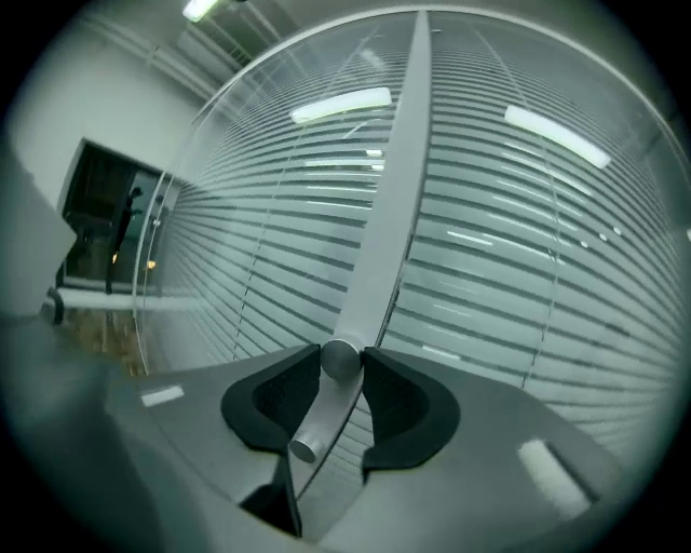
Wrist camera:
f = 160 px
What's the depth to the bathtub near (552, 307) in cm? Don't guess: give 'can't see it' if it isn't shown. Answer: can't see it
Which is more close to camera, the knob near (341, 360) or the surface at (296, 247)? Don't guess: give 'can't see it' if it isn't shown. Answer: the knob near (341, 360)
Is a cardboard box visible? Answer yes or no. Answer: no
